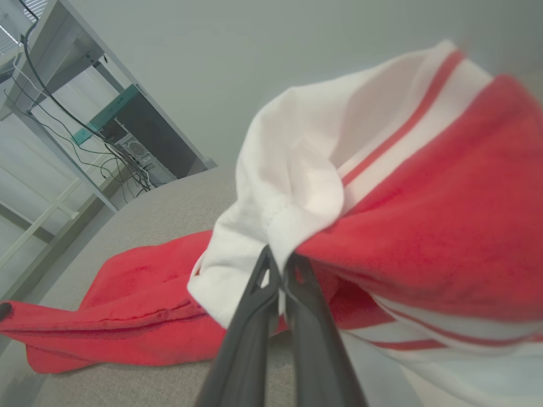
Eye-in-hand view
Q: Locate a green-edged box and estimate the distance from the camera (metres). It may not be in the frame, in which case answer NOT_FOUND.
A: (100, 121), 1.03 metres
